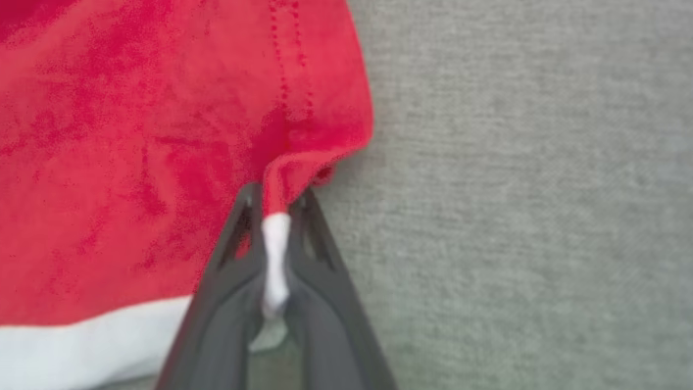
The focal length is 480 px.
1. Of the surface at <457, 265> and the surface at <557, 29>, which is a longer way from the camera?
Between the surface at <557, 29> and the surface at <457, 265>, the one that lies farther from the camera is the surface at <557, 29>.
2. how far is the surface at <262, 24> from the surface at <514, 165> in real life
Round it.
The Euclidean distance from the surface at <514, 165> to the surface at <262, 24> measures 6cm.
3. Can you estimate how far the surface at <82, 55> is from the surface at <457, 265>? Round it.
Measured in 3D, the distance from the surface at <457, 265> to the surface at <82, 55> is 10cm.
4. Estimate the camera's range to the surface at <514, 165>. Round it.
The estimated depth of the surface at <514, 165> from the camera is 10cm.
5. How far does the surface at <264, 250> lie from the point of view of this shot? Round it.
The surface at <264, 250> appears at a camera distance of 8cm.
